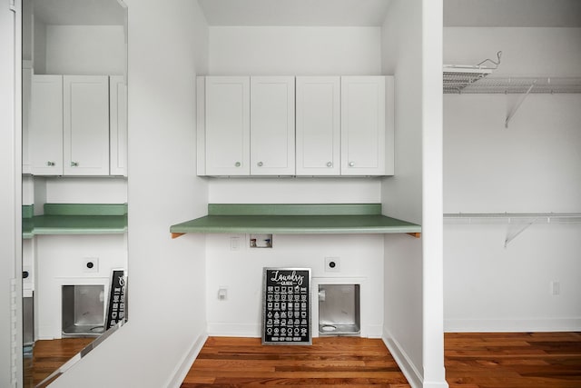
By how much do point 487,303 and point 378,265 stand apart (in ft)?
3.30

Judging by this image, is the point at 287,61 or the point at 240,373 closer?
the point at 240,373

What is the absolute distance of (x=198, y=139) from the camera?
2.22 metres

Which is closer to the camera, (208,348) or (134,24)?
(134,24)

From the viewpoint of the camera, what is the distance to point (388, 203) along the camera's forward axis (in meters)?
2.34

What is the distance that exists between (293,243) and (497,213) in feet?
5.72

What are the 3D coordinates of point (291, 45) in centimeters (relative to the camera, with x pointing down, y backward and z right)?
(-124, -251, 1)

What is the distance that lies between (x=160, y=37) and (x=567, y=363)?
3.36 meters

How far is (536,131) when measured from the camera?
2.55 meters

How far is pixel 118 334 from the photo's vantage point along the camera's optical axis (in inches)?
47.6

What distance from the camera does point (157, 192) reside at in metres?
1.57

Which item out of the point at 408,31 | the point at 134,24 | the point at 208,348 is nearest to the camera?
the point at 134,24

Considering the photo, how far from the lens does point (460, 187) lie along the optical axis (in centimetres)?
254

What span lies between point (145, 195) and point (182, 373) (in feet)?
4.04

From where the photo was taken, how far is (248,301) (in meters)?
2.51

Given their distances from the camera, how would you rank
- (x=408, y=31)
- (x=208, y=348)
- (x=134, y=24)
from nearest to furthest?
(x=134, y=24) < (x=408, y=31) < (x=208, y=348)

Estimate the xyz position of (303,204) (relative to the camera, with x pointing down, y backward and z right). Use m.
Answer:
(0.09, -2.51, 0.11)

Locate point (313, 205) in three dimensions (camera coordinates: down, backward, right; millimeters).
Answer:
(99, -2504, 194)

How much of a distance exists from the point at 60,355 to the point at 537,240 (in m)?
3.26

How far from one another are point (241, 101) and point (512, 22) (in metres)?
2.32

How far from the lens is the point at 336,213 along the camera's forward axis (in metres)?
2.51

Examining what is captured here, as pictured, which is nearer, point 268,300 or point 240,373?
point 240,373

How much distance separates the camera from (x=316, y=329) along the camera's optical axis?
2.45 m
